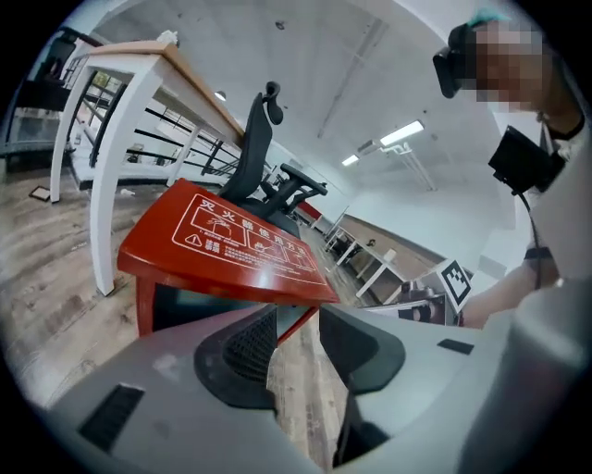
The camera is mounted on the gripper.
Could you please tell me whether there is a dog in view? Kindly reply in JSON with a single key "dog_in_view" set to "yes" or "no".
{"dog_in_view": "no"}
What's the z-distance of the spot at (403, 195) from the camera (m)? Format: JSON
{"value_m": 3.17}
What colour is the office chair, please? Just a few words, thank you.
It is black.
Which one is more in the foreground, the box at pixel (245, 245) or the spot at (400, 129)? Format: JSON
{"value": "box at pixel (245, 245)"}
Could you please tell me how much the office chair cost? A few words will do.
Sorry, the photo can't show its price.
